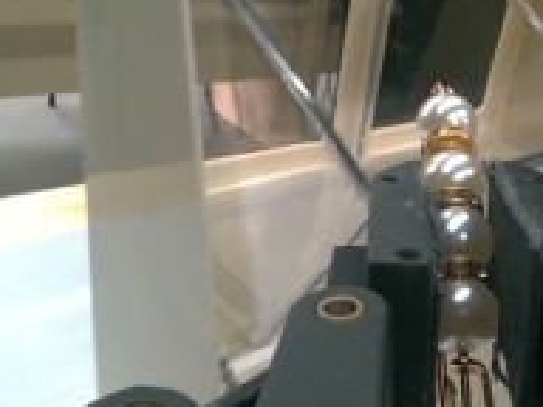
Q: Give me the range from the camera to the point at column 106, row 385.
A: 28.8 centimetres
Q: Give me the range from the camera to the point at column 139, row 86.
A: 19.3 centimetres
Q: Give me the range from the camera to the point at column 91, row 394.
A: 34.3 centimetres
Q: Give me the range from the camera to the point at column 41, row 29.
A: 150.3 centimetres
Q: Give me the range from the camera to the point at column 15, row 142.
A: 202.6 centimetres
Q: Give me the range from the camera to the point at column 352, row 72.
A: 29.5 centimetres
